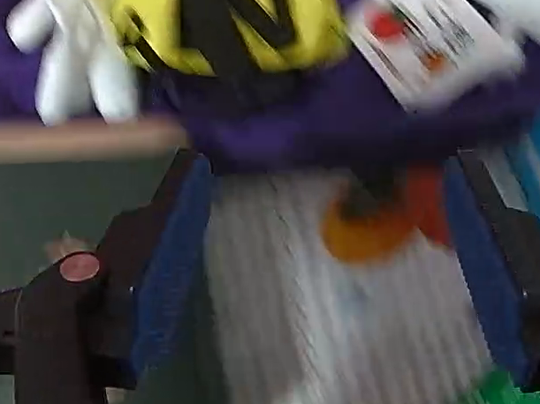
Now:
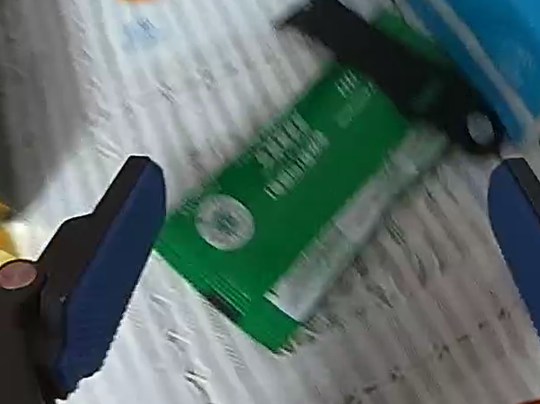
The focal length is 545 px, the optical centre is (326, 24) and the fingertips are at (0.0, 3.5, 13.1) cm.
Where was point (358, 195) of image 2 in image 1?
out of view
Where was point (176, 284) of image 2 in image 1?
out of view
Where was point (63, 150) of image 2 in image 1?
[277, 401]
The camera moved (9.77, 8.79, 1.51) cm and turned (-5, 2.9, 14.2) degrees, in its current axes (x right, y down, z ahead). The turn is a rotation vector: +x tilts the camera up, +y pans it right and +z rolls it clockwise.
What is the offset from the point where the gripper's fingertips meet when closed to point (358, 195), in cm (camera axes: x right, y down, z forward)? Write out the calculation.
Match in image 1: out of view, so can't triangulate
Estimated depth ≈ 17.0 cm
Right of the camera ≈ 1.0 cm
Down from the camera ≈ 5.6 cm
Offset = (right, down, depth) - fingertips = (1.0, 5.6, 17.0) - (0.0, 3.5, 13.1) = (1.0, 2.1, 3.9) cm
Would the fingertips close on that exact spot? no
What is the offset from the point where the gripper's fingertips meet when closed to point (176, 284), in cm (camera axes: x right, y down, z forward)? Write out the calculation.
Match in image 1: out of view, so can't triangulate
Estimated depth ≈ 15.0 cm
Right of the camera ≈ -4.7 cm
Down from the camera ≈ 8.0 cm
Offset = (right, down, depth) - fingertips = (-4.7, 8.0, 15.0) - (0.0, 3.5, 13.1) = (-4.7, 4.5, 1.9) cm
Would the fingertips close on that exact spot? no
